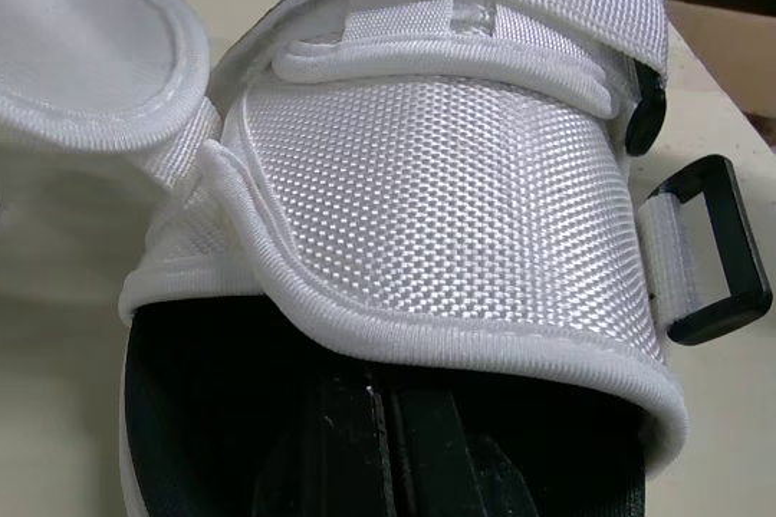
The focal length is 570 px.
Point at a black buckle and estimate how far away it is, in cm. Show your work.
Pixel: (647, 121)
Opposite edges: (641, 154), (653, 70)
Apparent size = √((653 − 641)² + (154 − 70)²) = 85 px
Real size ≈ 1.7 cm
Depth = focal length × real size / apparent size = 570 × 1.7 / 85 = 11.4 cm
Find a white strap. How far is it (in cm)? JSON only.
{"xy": [668, 256], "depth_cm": 11.2}
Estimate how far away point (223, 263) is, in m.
0.085
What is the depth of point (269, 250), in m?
0.080
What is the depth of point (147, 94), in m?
0.108
